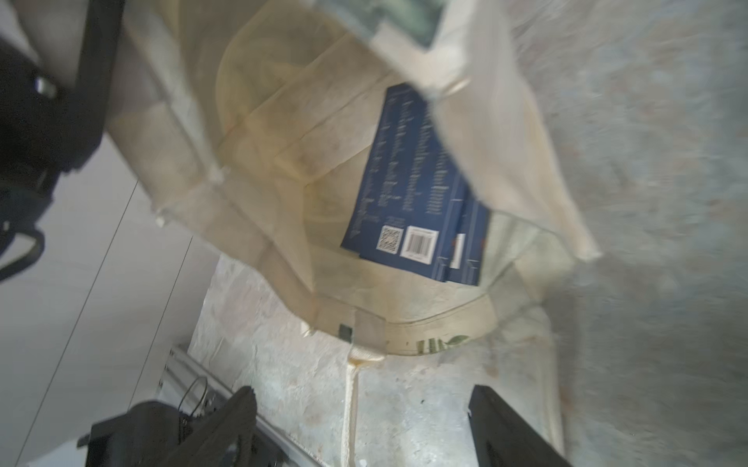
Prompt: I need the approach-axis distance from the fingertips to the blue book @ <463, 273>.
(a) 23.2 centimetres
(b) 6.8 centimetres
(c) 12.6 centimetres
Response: c

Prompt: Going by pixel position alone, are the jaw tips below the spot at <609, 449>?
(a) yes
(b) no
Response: b

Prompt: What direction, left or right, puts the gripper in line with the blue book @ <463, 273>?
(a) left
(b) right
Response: b

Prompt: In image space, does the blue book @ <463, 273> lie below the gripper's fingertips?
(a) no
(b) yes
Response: a

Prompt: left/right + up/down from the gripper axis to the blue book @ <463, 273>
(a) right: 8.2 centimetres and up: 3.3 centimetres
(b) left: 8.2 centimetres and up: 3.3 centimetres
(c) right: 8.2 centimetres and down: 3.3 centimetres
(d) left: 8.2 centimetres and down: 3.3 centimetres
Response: c

